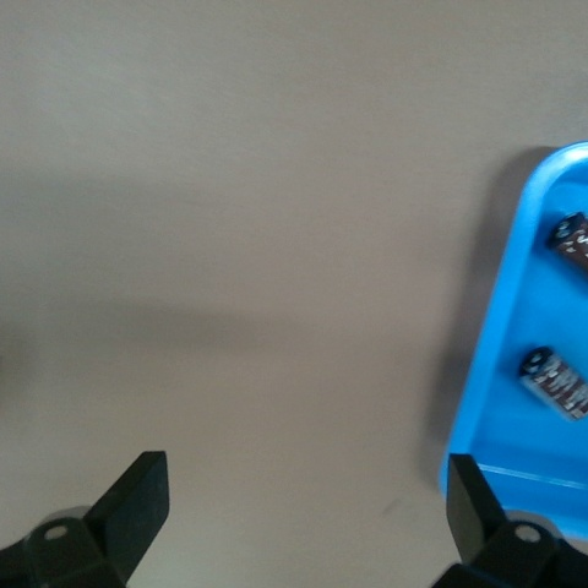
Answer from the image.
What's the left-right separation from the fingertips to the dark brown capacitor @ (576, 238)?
15.4 centimeters to the right.

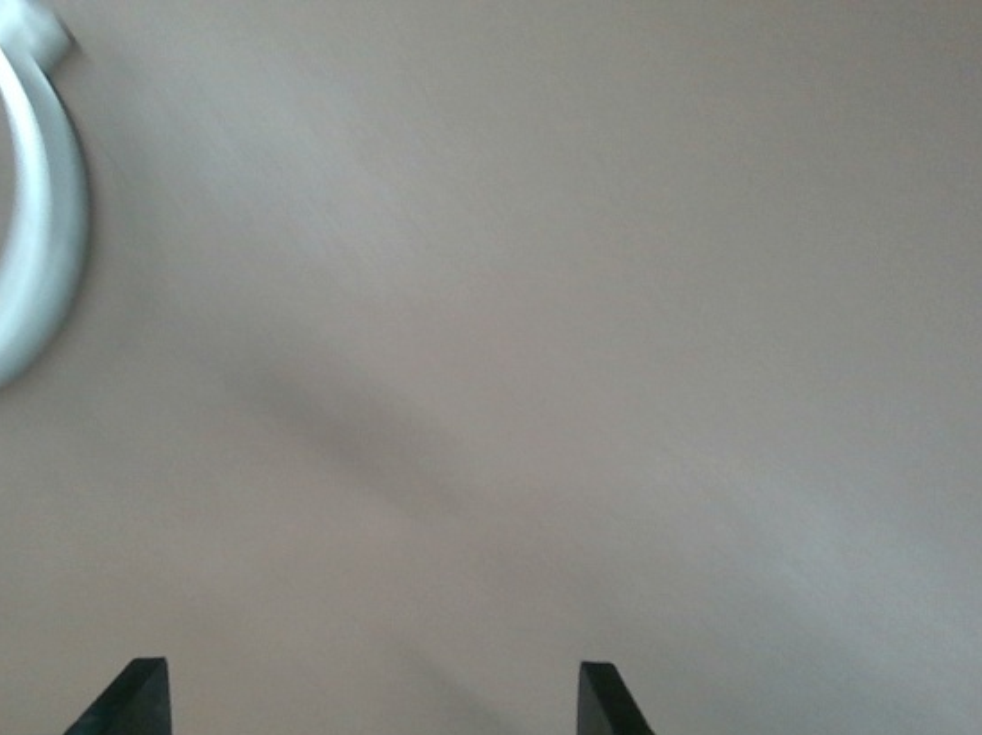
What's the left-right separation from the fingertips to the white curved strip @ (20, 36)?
13.7 centimeters to the left.

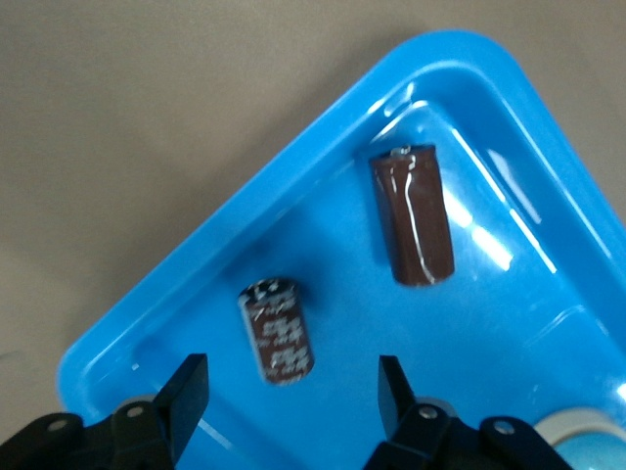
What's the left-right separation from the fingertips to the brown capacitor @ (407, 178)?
4.8 centimeters to the right.

